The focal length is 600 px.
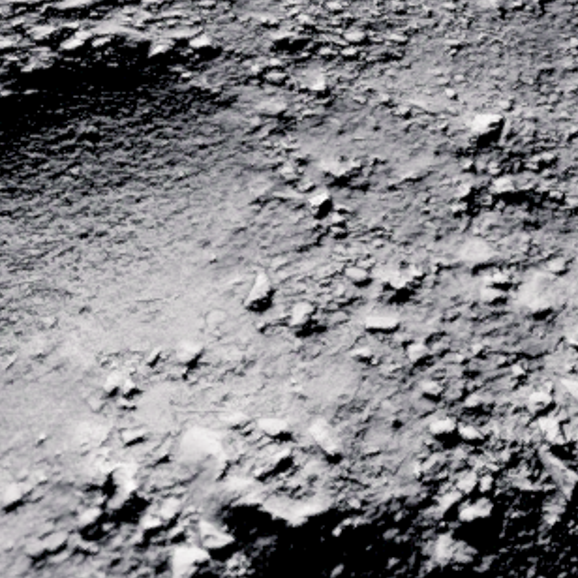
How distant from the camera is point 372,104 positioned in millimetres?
1304

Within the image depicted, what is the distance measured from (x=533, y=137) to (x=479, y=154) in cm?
17

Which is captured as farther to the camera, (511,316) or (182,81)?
(182,81)

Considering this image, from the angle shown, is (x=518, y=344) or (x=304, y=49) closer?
(x=518, y=344)

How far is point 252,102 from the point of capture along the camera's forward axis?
126 centimetres

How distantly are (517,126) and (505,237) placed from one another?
0.35 m

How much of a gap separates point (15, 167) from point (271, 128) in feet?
1.54

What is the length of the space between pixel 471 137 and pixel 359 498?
0.80m

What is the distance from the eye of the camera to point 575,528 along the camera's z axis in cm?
89

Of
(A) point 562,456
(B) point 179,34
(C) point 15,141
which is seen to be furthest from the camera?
(B) point 179,34

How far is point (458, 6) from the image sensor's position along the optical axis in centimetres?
155

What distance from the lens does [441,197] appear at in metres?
1.19

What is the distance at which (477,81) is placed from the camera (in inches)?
54.8

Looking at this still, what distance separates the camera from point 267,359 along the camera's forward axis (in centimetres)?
98

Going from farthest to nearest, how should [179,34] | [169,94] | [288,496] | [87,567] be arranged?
1. [179,34]
2. [169,94]
3. [288,496]
4. [87,567]

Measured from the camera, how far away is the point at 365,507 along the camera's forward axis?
886 millimetres

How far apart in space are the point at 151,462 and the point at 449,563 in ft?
1.37

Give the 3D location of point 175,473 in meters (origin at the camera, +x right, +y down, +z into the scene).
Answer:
(-0.14, 0.24, 0.89)

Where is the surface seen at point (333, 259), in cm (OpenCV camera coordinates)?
(8, -6, 109)

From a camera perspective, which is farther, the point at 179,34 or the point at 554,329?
the point at 179,34

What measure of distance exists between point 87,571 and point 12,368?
290 mm

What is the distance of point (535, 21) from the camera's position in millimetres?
1564

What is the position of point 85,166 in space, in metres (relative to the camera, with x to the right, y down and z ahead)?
(-0.37, -0.23, 1.13)
